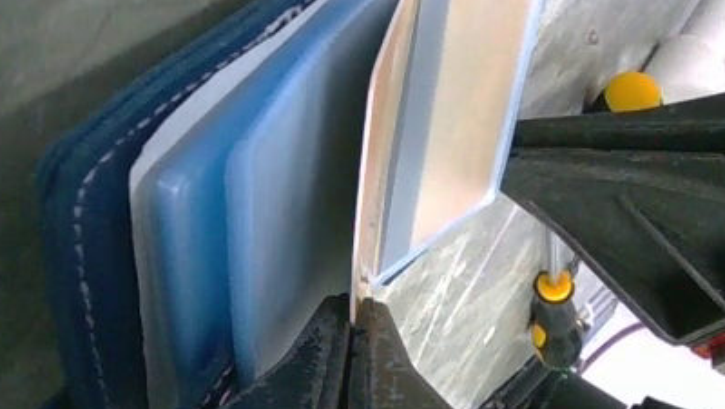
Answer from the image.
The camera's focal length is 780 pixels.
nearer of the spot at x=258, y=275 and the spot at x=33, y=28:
The spot at x=33, y=28
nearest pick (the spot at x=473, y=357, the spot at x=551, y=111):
The spot at x=551, y=111
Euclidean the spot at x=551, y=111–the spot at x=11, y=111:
0.218 meters
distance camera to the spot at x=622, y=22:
0.304 meters
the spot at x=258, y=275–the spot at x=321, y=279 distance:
0.026 meters
